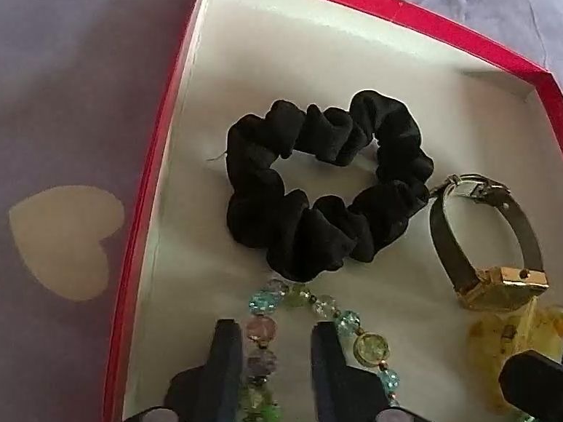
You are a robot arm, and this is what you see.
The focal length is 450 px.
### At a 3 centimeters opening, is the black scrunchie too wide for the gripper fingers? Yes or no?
Yes

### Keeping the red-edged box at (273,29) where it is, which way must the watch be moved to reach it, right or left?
left

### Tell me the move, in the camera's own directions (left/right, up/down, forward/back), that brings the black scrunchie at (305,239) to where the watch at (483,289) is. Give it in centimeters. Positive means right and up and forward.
(+6.6, -1.9, +1.4)

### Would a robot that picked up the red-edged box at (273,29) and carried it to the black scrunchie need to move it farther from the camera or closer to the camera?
closer

